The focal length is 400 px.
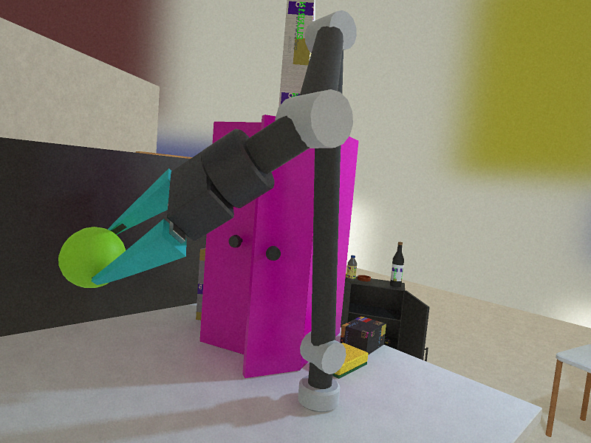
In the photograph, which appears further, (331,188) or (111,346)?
(111,346)

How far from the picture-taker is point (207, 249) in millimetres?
899

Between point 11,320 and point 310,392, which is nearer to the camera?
point 310,392

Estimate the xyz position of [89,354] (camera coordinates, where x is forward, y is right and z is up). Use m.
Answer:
(0.820, -0.418, -0.269)

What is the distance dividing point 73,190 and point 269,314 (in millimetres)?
700

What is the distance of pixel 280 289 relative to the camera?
2.556 feet

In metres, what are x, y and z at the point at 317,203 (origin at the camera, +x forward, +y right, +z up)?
(0.652, 0.035, 0.029)

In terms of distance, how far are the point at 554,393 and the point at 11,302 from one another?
2.520 metres

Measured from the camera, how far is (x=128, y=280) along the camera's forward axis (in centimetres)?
124.8

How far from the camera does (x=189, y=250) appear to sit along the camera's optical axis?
138.6 cm

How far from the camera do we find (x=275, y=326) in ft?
2.573

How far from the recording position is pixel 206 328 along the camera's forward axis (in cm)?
91.2

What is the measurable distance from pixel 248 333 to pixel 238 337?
5.02 inches

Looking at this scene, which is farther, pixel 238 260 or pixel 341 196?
pixel 341 196

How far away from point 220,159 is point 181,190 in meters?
0.058

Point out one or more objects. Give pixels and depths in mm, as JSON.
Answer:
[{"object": "box", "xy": [363, 334], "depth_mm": 922}]

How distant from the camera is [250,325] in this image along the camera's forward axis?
0.762 metres

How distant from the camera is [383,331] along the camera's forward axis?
0.985 metres
